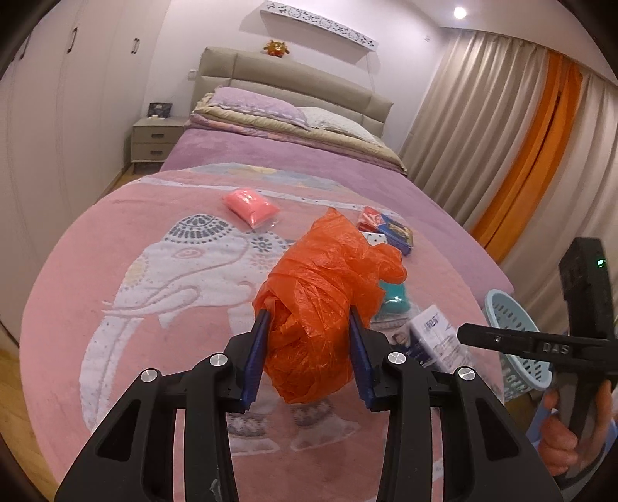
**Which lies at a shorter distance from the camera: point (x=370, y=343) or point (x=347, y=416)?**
point (x=370, y=343)

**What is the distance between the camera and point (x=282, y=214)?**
31 cm

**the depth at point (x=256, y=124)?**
133 cm

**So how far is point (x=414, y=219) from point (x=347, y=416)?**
110 cm

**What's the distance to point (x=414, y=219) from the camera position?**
109 cm

